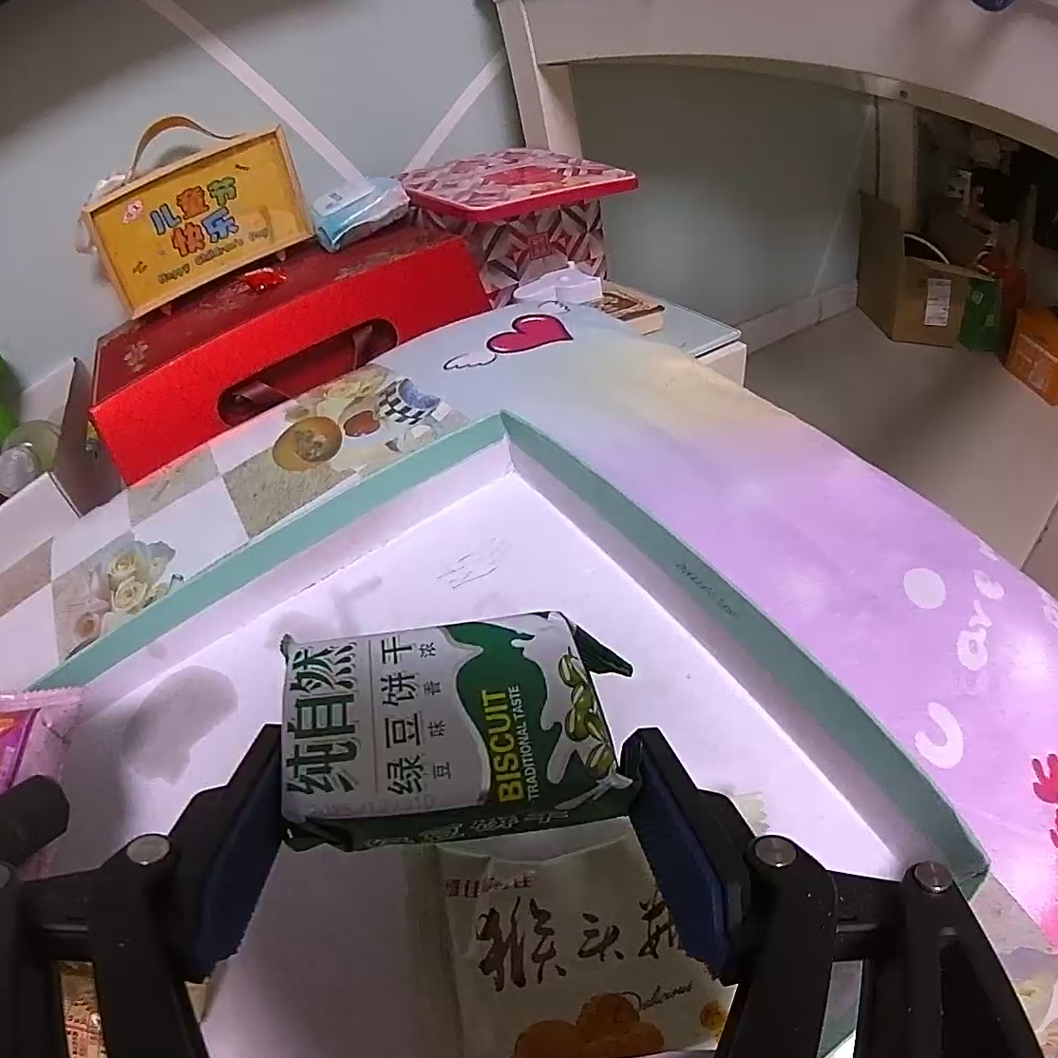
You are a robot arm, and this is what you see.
Query: What depth would a depth sensor at the camera report for the teal-rimmed box? Round it. Spell it out.
Result: nineteen centimetres
Query: What's the depth to the cream snack packet at pixel x=578, y=964? Round it. Spell it out.
Result: eleven centimetres
Query: What is the Euclidean distance between the teal-rimmed box at pixel x=597, y=480 and the green mung-bean biscuit packet at pixel x=455, y=727? Round it. Spell it out.
Result: twelve centimetres
Query: What size is the green mung-bean biscuit packet at pixel x=455, y=727 along its longest edge? Round it. Spell it out.
Result: six centimetres
